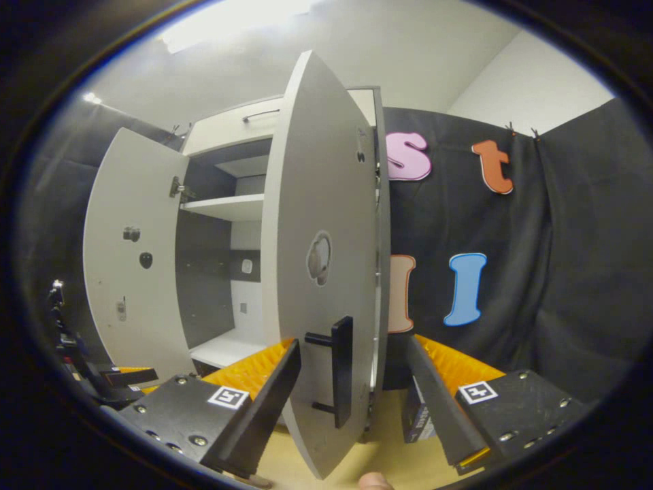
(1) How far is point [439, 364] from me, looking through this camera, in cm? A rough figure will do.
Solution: Somewhere near 9 centimeters.
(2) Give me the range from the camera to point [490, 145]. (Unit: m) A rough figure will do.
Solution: Somewhere near 0.57 meters.
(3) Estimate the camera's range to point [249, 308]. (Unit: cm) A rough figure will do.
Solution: It's 71 centimeters away.
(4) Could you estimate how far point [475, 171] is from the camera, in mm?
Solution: It's 582 millimeters away.
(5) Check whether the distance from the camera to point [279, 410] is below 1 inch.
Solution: no
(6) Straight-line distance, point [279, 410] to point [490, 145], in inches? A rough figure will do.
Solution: Somewhere around 38 inches.
